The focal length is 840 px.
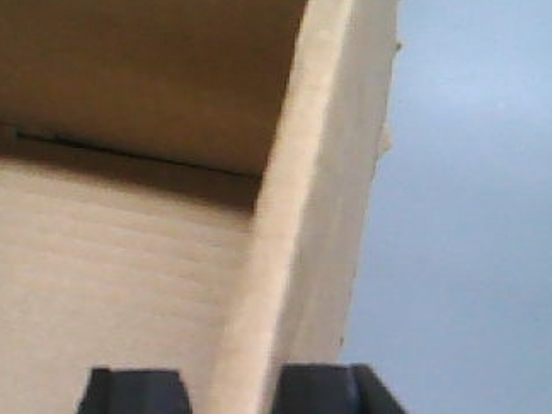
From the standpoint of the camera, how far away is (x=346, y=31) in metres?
0.12

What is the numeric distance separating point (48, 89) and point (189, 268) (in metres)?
0.09

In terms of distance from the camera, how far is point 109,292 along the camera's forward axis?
0.32 meters

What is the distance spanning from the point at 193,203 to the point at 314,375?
24.1cm

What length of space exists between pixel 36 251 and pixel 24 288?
0.02 metres

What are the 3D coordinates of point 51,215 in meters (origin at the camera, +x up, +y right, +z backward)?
(-0.004, -0.091, -0.338)

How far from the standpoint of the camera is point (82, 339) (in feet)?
1.02

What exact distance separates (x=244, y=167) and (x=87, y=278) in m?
0.08

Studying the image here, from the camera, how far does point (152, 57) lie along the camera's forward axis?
296 mm

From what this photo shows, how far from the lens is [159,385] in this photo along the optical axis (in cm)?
10.0

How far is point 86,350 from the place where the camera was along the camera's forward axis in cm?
31.0

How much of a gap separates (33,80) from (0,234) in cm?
6.4

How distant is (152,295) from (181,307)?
0.50 inches

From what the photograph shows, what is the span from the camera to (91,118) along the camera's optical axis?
335mm

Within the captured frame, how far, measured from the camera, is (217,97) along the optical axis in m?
0.30

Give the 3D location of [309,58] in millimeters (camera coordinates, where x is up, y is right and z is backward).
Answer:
(21, 5, -118)

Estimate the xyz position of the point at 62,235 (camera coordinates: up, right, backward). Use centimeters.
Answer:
(-1.2, -8.6, -33.3)

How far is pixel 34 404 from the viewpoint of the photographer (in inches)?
11.82
